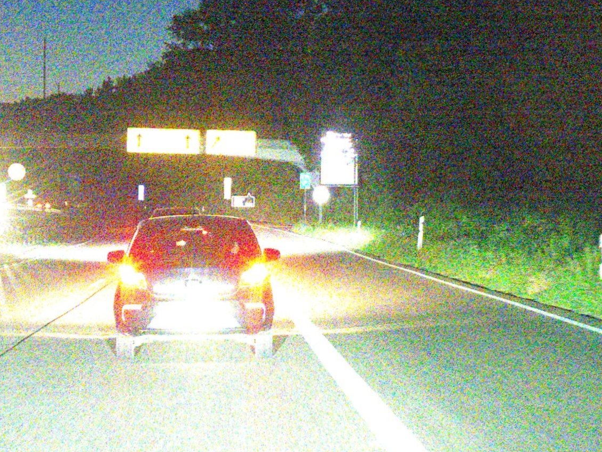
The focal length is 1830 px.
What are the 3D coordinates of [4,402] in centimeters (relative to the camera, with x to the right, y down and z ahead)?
(-239, 141, 1465)

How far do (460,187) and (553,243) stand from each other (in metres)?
24.3

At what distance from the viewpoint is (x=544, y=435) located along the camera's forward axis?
40.7ft

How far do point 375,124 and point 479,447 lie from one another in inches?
2685

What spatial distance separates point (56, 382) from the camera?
1647cm

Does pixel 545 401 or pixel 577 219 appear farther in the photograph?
pixel 577 219

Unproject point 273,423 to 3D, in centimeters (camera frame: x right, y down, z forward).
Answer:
(-20, 142, 1319)

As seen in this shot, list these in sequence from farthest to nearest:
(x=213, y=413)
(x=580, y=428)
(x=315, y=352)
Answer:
(x=315, y=352), (x=213, y=413), (x=580, y=428)

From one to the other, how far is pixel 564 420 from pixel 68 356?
24.5 ft

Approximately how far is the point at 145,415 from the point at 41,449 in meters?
2.17

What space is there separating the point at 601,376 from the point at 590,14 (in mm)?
22031

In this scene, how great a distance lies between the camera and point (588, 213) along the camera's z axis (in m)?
37.6

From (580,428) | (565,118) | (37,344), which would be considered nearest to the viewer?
(580,428)

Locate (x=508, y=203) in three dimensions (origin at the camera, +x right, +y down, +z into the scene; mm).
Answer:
(6199, -650, 54780)

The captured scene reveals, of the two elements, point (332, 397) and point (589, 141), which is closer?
point (332, 397)

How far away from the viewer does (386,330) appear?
22688 millimetres

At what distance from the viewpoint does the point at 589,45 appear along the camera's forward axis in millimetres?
37833

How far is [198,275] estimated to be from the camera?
679 inches

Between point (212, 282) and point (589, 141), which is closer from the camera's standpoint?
point (212, 282)

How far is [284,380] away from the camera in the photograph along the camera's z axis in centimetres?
1642

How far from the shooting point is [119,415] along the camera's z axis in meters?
13.6

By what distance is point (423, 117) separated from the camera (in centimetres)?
6989

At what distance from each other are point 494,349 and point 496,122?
40151 millimetres
